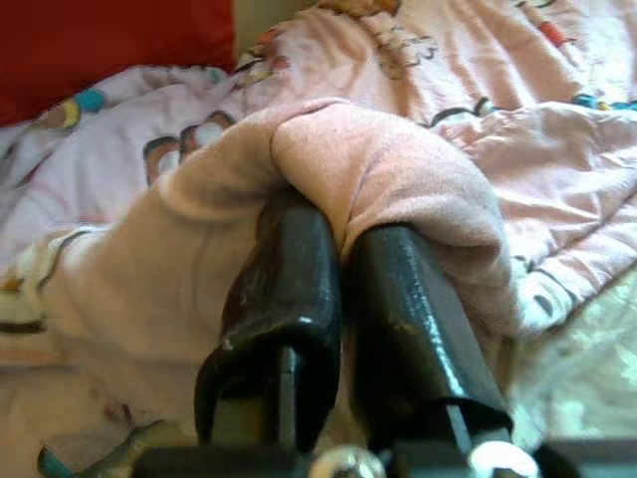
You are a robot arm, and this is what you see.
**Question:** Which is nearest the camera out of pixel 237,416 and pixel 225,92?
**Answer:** Pixel 237,416.

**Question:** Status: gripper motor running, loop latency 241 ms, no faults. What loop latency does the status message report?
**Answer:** The reported loop latency is 241 ms.

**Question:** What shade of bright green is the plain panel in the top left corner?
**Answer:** It's not green; it's red.

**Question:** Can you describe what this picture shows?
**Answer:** Two black gripper fingers are pressed against a bunched fold of pale pink fabric with colourful cartoon-like prints, with a red area behind it.

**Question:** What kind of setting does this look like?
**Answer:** It looks like a bed or similar soft surface with rumpled bedding on it.

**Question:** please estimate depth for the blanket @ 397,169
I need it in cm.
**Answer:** Around 7.3 centimetres.

